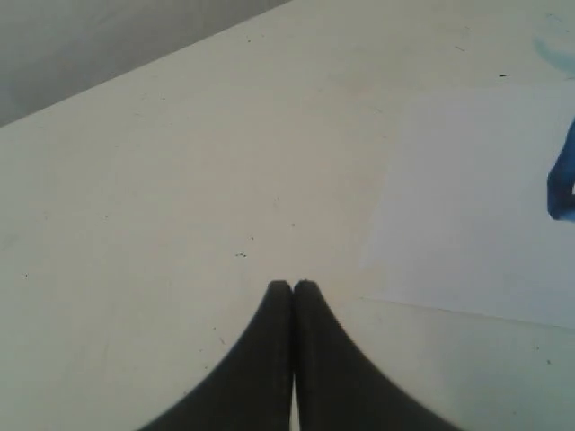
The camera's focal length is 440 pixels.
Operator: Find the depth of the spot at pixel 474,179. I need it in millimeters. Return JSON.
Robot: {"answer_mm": 308}
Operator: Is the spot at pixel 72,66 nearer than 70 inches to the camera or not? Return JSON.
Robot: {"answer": true}
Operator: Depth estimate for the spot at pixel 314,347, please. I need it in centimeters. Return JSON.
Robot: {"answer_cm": 8.3}
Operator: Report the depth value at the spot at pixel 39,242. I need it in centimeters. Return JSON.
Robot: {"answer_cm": 43.2}
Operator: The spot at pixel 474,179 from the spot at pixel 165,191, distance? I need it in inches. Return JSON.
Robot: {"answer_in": 10.7}
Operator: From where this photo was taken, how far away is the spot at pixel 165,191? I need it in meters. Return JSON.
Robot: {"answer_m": 0.423}
